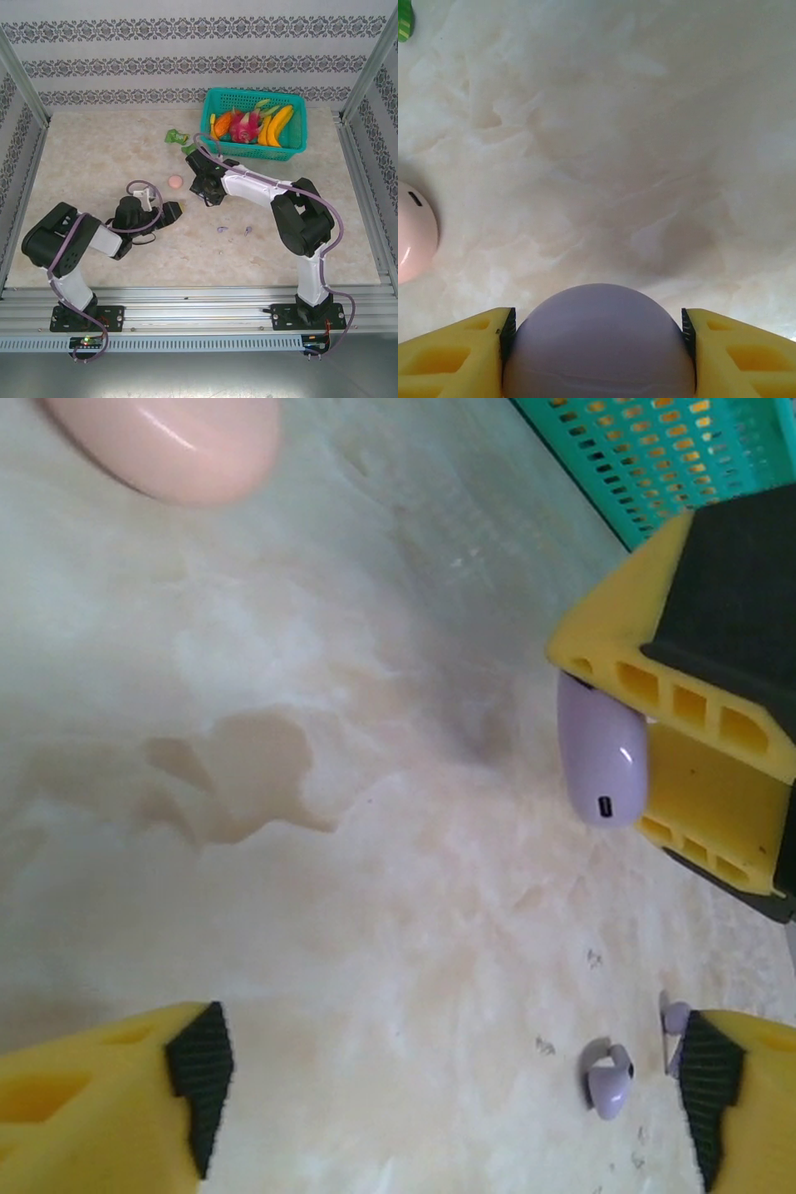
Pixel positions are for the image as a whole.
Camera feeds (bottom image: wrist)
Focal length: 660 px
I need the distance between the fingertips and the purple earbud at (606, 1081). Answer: The purple earbud at (606, 1081) is 14.4 cm away.
